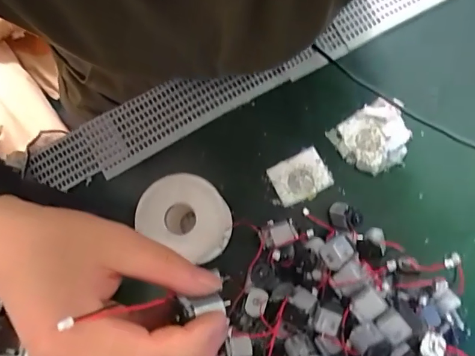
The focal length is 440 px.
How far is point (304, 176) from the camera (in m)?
0.373
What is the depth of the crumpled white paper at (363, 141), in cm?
37.9
